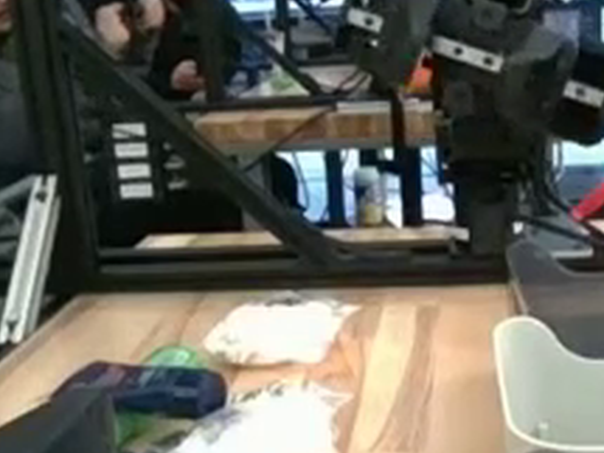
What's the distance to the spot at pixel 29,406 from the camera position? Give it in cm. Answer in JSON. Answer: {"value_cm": 59.8}
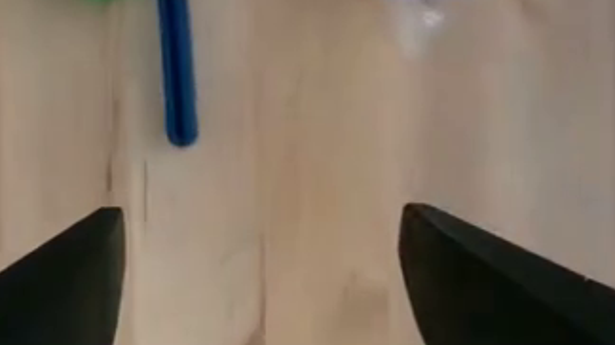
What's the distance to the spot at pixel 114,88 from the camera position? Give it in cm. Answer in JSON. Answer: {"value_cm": 20.6}
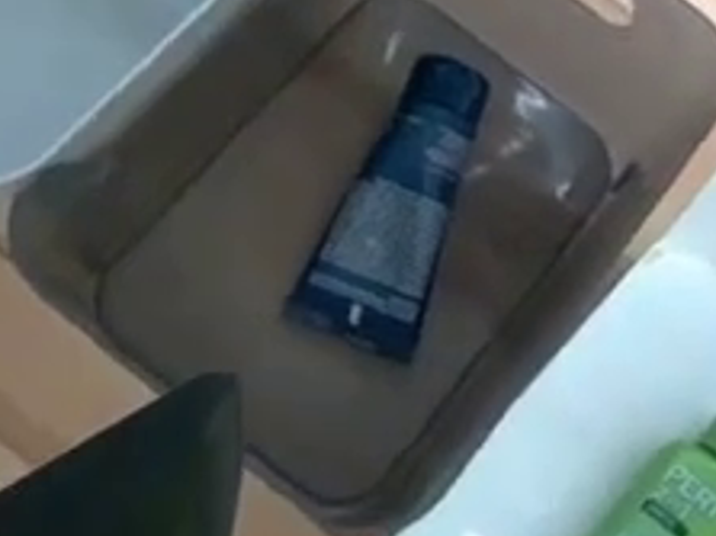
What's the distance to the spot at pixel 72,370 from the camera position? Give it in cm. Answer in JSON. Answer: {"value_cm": 35.3}
